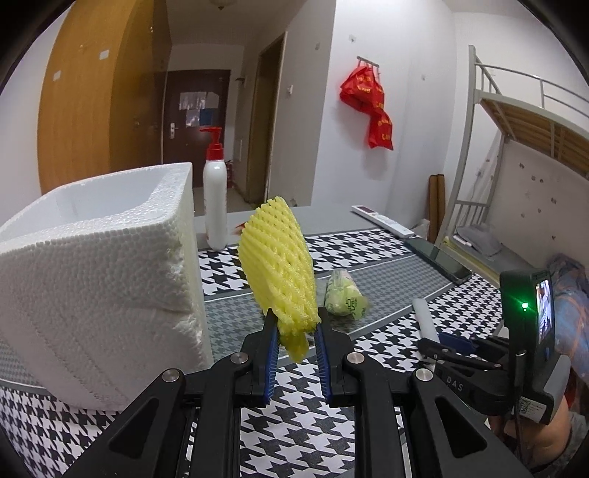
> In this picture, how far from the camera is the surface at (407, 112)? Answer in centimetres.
141cm
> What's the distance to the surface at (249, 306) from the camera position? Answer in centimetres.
26cm
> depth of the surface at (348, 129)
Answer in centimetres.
131cm
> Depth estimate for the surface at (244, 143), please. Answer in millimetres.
2730mm
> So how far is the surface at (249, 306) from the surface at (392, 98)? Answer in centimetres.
180cm
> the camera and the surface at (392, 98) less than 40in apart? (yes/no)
no
